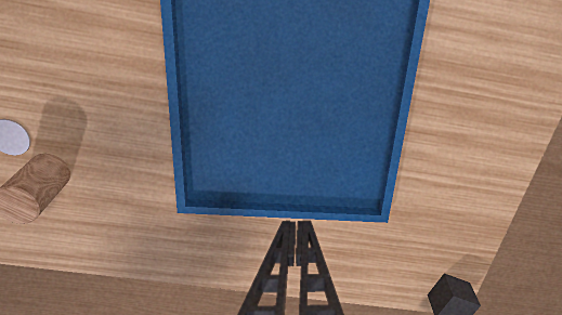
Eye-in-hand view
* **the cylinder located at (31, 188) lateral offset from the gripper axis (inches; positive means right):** -6
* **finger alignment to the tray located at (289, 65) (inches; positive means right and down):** [0, -1]
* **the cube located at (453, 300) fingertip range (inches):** 9
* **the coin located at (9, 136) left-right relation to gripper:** left
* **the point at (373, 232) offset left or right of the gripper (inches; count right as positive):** 2
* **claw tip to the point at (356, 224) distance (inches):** 7
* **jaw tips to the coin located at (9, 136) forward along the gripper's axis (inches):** 5
